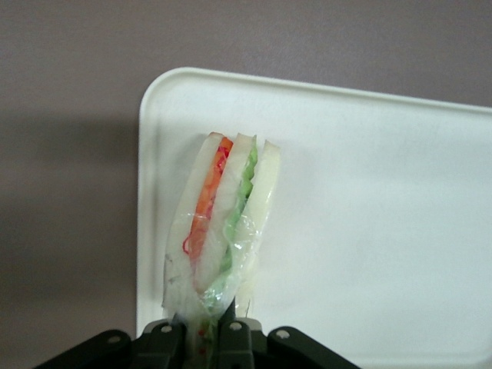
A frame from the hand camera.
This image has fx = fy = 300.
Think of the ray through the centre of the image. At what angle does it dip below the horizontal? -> 75°
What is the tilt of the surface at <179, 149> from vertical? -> 89°
